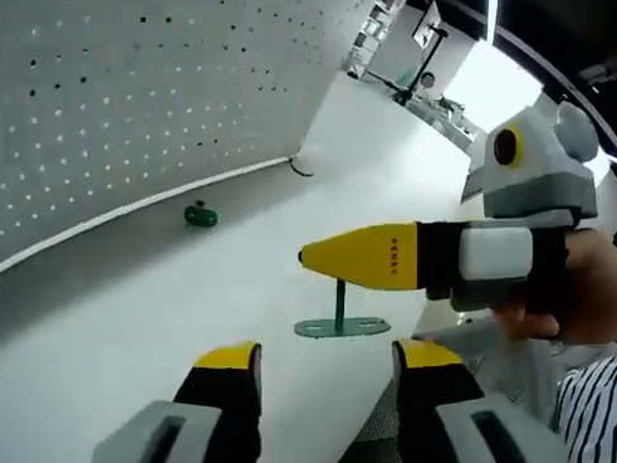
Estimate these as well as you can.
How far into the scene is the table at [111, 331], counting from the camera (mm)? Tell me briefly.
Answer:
It's roughly 191 mm from the lens.
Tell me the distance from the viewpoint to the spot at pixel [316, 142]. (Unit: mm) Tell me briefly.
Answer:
Approximately 619 mm.
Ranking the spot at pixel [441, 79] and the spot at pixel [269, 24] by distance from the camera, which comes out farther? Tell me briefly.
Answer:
The spot at pixel [441, 79] sits farther back.
